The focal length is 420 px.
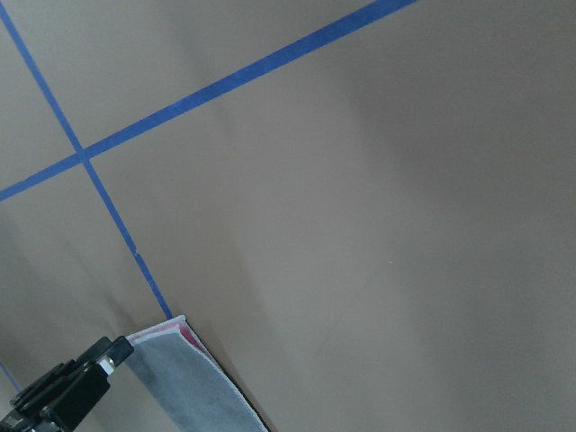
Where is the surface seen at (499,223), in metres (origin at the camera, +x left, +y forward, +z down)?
(-0.136, 0.269, 0.006)

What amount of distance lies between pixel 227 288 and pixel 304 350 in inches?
3.57

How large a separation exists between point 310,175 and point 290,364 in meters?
0.192

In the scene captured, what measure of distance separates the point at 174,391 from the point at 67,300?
16.6cm

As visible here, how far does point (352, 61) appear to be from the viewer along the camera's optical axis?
26.2 cm

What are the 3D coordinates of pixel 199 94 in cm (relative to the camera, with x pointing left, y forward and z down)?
(6.7, 31.3, -9.0)

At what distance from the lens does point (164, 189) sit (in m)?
0.364

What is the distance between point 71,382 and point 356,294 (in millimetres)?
269

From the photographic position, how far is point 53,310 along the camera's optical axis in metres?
0.509

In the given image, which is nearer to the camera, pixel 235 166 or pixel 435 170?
pixel 435 170

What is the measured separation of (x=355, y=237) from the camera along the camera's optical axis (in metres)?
0.312

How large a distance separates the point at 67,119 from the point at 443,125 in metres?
0.319

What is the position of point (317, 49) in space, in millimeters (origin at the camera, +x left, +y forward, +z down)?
(-19, 268, -106)

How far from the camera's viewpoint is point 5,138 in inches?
16.33

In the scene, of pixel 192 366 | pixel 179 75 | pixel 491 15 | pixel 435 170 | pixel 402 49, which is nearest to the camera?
pixel 491 15

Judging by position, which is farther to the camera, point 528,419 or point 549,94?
point 528,419

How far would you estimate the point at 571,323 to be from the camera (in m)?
0.277

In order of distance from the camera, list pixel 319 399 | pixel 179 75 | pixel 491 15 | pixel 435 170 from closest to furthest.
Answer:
pixel 491 15, pixel 435 170, pixel 179 75, pixel 319 399

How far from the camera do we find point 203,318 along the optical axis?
0.412 metres

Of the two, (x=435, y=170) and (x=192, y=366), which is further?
(x=192, y=366)

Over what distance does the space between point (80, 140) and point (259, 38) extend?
0.668 feet

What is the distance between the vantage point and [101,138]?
367mm

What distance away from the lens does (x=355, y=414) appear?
38.8 centimetres
